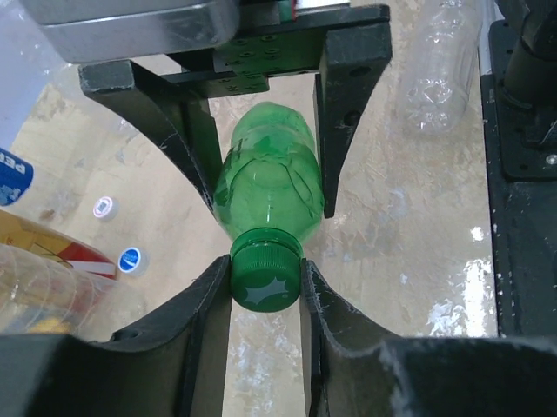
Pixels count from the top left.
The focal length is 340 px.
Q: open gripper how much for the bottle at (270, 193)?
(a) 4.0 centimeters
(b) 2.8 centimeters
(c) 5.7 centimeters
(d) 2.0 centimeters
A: (c) 5.7 centimeters
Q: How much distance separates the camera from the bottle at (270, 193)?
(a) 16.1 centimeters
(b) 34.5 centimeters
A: (a) 16.1 centimeters
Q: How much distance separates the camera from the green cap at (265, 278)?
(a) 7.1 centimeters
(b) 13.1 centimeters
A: (b) 13.1 centimeters
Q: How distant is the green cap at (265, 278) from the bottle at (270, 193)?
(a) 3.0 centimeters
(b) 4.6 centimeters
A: (b) 4.6 centimeters
